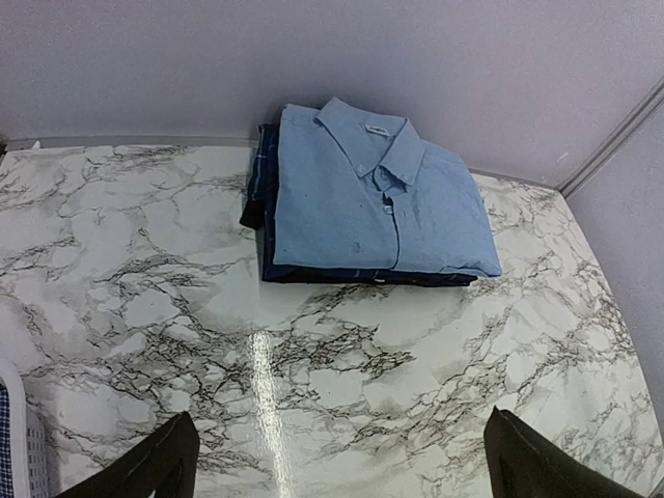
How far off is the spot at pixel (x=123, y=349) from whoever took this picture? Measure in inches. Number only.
11.3
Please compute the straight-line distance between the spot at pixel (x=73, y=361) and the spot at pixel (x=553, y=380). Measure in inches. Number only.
23.7
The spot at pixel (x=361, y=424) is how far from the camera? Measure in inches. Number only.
12.8
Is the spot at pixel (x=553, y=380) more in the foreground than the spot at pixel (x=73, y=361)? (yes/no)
No
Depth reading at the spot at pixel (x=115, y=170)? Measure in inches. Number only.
15.1
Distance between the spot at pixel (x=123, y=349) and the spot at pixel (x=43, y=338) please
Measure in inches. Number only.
3.7
